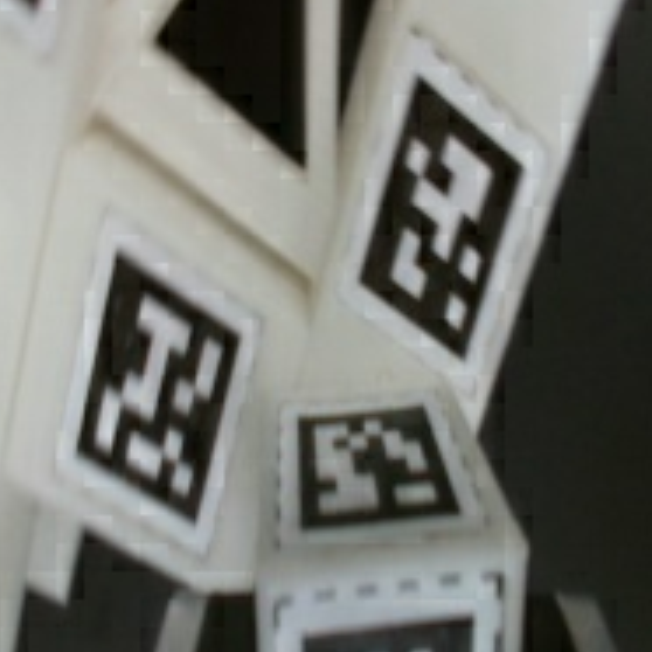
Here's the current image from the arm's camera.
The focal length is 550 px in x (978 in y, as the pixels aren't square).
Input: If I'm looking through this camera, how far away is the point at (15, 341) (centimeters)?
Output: The camera is 8.7 cm from the point at (15, 341).
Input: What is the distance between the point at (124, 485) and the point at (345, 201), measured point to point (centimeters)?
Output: The distance is about 4.5 cm.
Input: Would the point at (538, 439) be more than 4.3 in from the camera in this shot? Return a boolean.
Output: True
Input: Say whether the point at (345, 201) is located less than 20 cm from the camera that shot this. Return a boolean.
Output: True
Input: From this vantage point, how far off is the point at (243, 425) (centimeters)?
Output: Looks like 9.2 cm.
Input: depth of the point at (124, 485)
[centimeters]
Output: Close to 9.2 cm.
